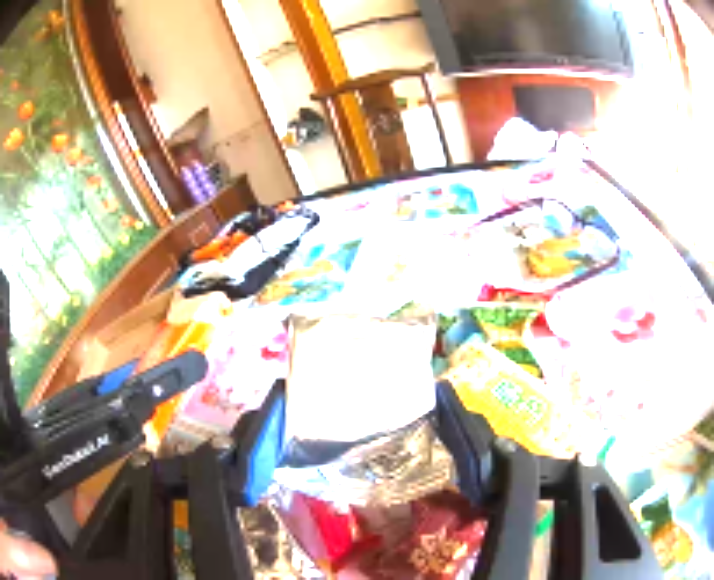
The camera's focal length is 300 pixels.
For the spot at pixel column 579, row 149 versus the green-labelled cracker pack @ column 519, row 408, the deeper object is the spot at pixel column 579, row 149.
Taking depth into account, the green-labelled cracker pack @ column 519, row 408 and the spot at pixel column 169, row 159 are 1711 millimetres apart.
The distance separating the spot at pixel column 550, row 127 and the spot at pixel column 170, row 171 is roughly 2028 millimetres.
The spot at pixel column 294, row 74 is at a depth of 1177 millimetres.
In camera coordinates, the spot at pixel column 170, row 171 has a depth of 1282 millimetres.
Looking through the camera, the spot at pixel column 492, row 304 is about 198 millimetres away.
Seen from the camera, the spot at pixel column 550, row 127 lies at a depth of 1126 millimetres.
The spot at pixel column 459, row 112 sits 1220 millimetres from the camera.
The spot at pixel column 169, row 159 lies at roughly 1223 millimetres from the camera.
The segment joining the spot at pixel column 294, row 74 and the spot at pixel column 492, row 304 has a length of 1527 millimetres.
